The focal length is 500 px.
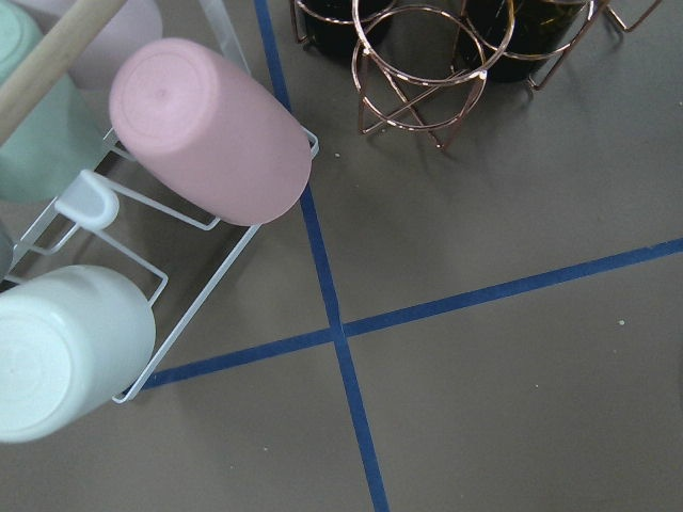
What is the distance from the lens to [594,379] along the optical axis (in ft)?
1.135

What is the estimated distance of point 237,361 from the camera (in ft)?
1.145

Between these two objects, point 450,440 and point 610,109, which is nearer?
point 450,440

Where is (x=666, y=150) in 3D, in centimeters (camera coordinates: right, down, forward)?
(24.3, -8.1, 37.0)

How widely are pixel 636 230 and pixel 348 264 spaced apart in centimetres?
21.1

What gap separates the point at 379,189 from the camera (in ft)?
1.203

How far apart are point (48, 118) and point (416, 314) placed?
252 mm

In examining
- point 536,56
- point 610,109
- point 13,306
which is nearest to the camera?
point 13,306

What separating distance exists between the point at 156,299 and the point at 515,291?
25.6 cm

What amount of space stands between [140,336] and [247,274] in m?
0.115

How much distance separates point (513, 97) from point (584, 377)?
0.211m

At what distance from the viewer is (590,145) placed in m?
0.371

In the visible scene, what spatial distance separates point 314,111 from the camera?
0.376 metres

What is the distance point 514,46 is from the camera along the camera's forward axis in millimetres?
325

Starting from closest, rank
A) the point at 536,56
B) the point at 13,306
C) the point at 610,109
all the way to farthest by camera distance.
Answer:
the point at 13,306 → the point at 536,56 → the point at 610,109

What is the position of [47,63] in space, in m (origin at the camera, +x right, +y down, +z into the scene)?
(-0.121, -0.080, 0.202)

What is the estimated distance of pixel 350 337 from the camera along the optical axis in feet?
1.152

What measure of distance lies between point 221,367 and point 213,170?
0.168 m

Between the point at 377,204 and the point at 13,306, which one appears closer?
the point at 13,306

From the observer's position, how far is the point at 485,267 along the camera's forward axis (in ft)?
1.173

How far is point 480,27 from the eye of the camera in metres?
0.321

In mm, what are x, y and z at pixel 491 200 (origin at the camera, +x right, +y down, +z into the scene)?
(110, -43, 365)
